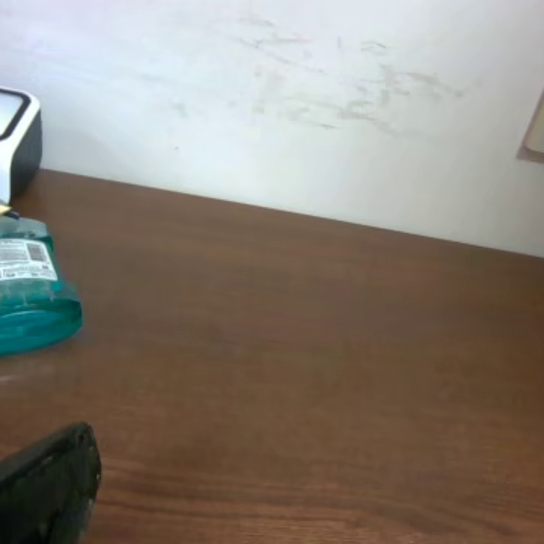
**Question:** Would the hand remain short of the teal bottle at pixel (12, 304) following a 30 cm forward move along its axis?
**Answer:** no

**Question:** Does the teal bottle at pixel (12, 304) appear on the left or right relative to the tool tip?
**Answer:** left

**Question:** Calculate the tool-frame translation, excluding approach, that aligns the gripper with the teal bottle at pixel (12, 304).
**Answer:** left by 20.5 cm, down by 7.7 cm

